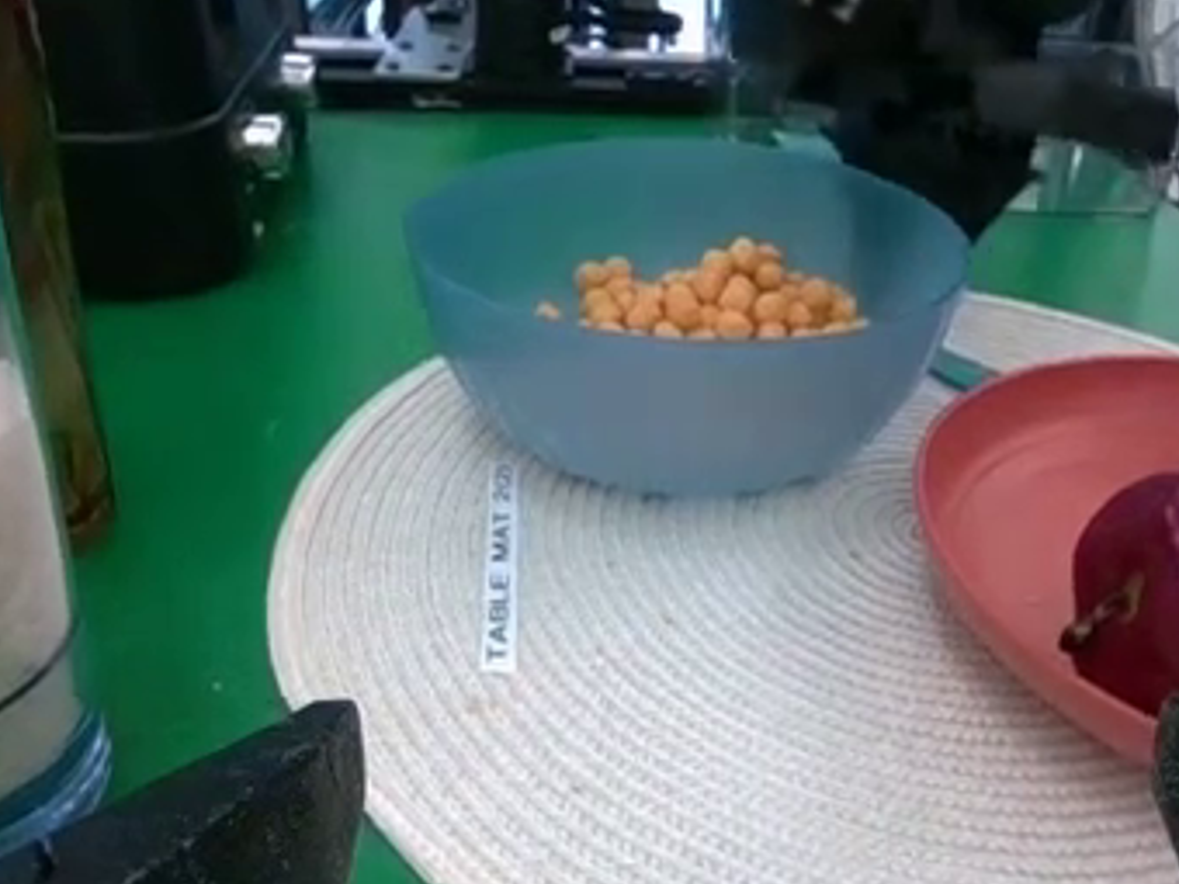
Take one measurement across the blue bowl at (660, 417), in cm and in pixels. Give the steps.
Actual size ≈ 14.8 cm
Edge pixels: (431, 317), (951, 317)
Size in pixels = 951 - 431 = 520 px
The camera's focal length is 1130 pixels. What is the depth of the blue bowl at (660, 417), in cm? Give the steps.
Depth = focal length * actual size / size in pixels = 1130 * 14.8 / 520 = 32.2 cm
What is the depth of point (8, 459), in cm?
18.8
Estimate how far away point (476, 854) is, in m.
0.237
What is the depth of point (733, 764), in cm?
26.1
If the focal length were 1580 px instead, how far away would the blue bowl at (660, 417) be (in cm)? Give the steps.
Depth = focal length * actual size / size in pixels = 1580 * 14.8 / 520 = 45.0 cm
